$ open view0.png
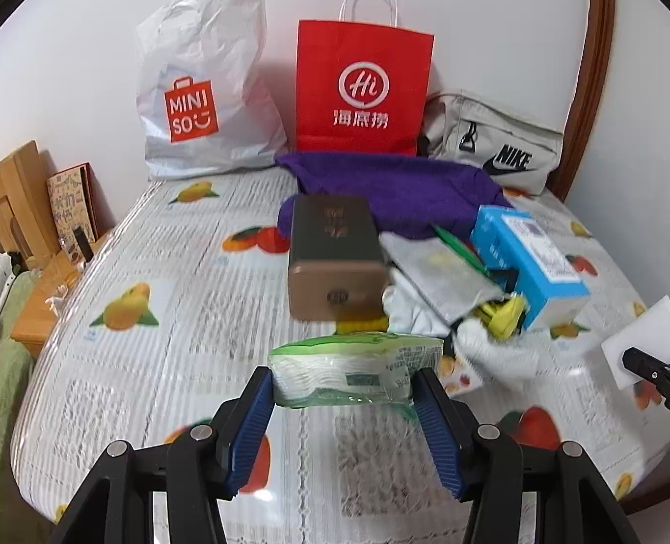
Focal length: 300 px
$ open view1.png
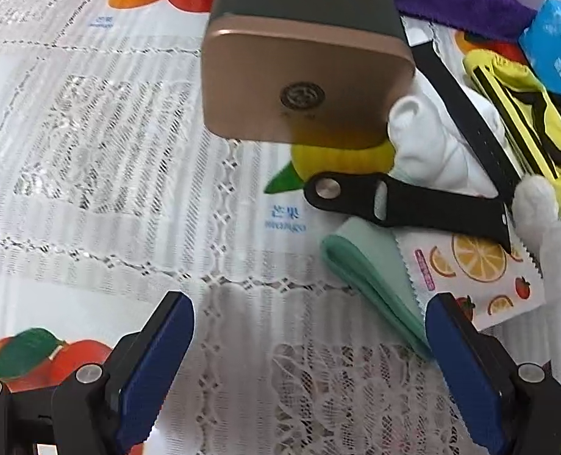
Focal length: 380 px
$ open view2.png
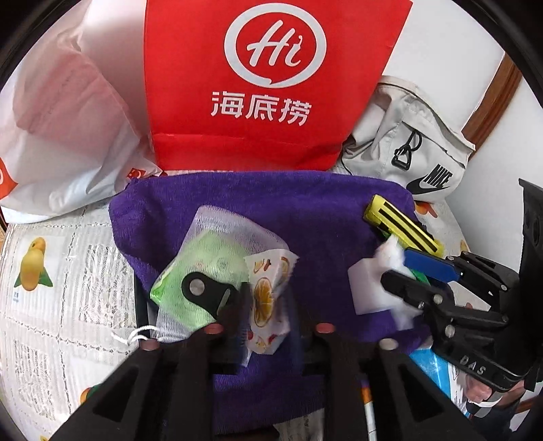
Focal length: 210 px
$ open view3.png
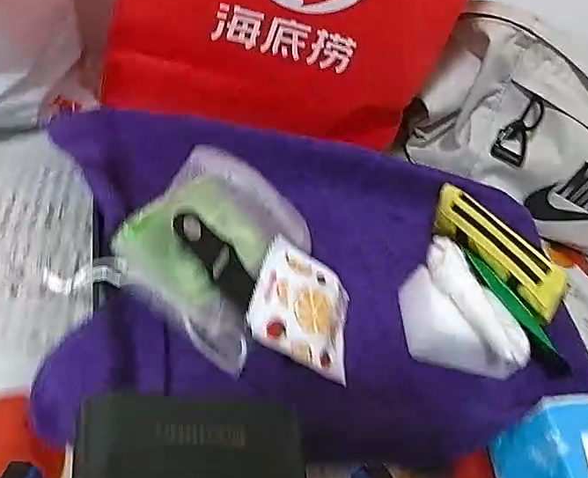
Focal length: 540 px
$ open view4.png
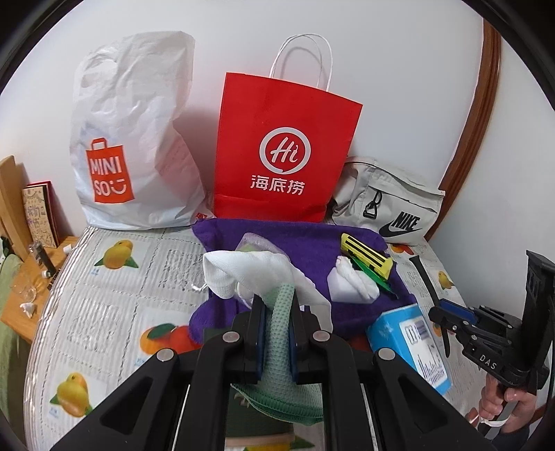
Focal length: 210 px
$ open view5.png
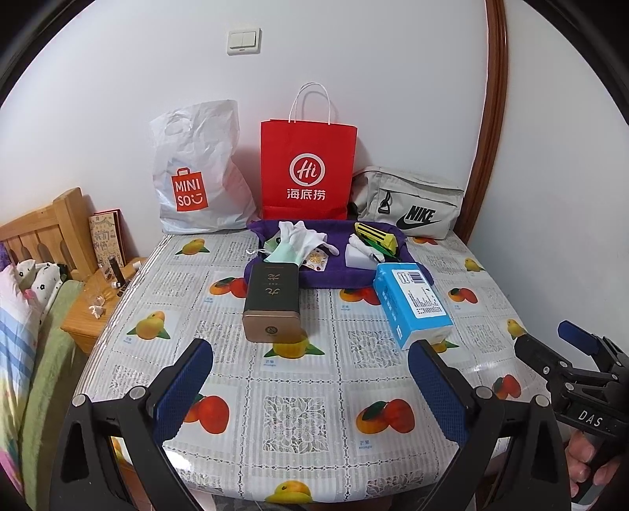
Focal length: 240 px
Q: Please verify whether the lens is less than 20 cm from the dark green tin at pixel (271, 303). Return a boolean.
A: False
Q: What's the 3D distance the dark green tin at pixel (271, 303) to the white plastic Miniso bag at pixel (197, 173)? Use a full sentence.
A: The 3D distance between the dark green tin at pixel (271, 303) and the white plastic Miniso bag at pixel (197, 173) comes to 33.9 cm.
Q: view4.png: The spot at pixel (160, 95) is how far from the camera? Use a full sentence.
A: The spot at pixel (160, 95) appears at a camera distance of 19.3 cm.
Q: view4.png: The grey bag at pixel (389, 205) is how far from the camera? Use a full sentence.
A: The distance between the lens and the grey bag at pixel (389, 205) is 41.3 cm.
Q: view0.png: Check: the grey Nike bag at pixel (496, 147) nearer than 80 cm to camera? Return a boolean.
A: True
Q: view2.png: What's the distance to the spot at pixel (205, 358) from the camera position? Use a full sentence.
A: The spot at pixel (205, 358) has a depth from the camera of 6.1 cm.
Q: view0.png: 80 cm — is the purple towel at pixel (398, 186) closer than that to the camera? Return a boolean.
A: True
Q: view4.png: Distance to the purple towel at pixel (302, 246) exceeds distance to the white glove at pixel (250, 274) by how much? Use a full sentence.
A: With the white glove at pixel (250, 274) set to zero depth, the purple towel at pixel (302, 246) sits at 26.9 cm.
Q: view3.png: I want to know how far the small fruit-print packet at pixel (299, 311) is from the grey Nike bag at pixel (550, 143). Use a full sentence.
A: A string stretched from the small fruit-print packet at pixel (299, 311) to the grey Nike bag at pixel (550, 143) would measure 29.4 cm.
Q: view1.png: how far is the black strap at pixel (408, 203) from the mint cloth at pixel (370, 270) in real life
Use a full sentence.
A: A string stretched from the mint cloth at pixel (370, 270) to the black strap at pixel (408, 203) would measure 3.7 cm.
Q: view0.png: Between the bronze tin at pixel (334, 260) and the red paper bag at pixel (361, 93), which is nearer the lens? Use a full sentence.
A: Comparing the red paper bag at pixel (361, 93) with the bronze tin at pixel (334, 260), the nearer to the camera is the bronze tin.
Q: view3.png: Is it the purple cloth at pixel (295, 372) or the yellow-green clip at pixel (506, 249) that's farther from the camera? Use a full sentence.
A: Depth comparison of the purple cloth at pixel (295, 372) and the yellow-green clip at pixel (506, 249): the farther is the yellow-green clip.
